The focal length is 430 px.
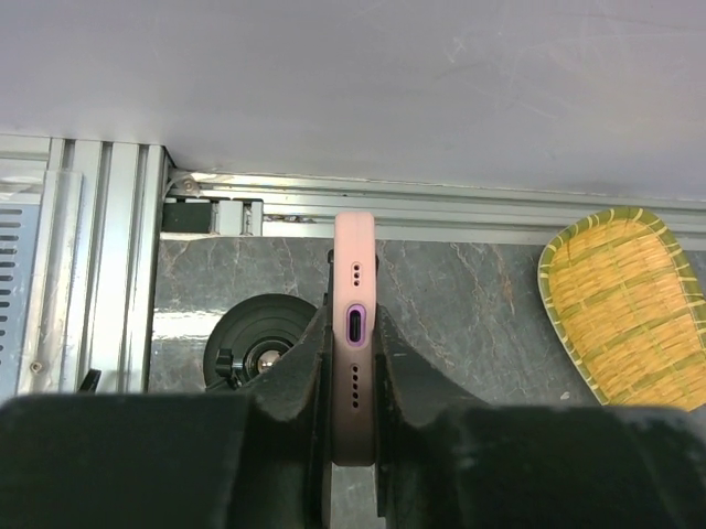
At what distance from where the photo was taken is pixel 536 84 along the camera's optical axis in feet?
0.980

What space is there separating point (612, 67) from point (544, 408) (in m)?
0.323

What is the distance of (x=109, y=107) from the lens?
1.057ft

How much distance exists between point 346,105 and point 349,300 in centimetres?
23.9

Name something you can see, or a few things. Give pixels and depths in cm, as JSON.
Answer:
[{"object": "phone stand", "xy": [258, 344], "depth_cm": 34.6}]

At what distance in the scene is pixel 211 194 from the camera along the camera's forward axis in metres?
0.405

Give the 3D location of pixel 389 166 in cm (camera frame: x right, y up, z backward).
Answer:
(3.1, 9.9, -43.3)

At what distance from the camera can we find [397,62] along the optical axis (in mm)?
275

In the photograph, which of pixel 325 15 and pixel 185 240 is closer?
pixel 325 15

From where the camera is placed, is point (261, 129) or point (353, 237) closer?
point (353, 237)

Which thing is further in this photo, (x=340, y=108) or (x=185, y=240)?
(x=185, y=240)

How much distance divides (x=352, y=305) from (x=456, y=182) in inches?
15.11

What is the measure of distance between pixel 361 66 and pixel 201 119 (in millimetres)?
141

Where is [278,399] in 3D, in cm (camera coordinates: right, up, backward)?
(-1.4, -2.4, -7.7)

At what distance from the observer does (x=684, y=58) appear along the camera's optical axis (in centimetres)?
27.3

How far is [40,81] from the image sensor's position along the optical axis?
289 mm

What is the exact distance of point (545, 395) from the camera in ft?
1.342

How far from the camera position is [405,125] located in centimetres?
35.4
